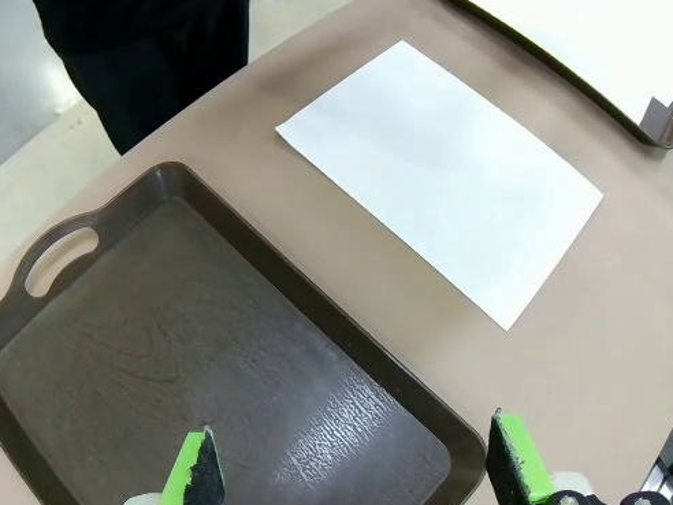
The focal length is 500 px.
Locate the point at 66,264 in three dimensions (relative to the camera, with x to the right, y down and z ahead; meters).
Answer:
(-0.248, 0.009, 0.409)

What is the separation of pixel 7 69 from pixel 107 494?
1.95 metres

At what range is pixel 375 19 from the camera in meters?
0.58

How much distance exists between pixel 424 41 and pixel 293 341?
401 millimetres

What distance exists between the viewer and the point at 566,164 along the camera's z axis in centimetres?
51.2

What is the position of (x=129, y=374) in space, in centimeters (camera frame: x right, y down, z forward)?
(-17.2, 10.0, 37.7)

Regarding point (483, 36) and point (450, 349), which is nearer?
point (450, 349)

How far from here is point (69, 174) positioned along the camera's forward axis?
1.42 meters

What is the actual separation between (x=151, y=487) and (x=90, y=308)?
0.16 m

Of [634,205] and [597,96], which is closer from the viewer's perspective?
[634,205]

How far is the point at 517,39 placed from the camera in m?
0.57

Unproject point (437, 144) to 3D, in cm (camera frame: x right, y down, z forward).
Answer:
(10.5, -11.3, 50.3)

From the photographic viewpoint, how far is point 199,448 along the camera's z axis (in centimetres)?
12.0

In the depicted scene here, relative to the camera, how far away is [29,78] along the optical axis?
1577mm

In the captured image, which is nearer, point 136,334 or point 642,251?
point 136,334

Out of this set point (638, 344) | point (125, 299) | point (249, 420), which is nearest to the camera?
point (249, 420)

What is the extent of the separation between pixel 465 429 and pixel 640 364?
8.44 inches

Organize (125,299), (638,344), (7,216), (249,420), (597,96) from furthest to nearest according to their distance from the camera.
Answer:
(7,216)
(597,96)
(638,344)
(125,299)
(249,420)

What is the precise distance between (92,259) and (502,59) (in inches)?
20.61

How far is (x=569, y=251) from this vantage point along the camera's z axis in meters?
0.47

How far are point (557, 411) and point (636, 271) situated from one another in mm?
187

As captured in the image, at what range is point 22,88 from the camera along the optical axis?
61.23 inches

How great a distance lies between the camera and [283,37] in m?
1.69
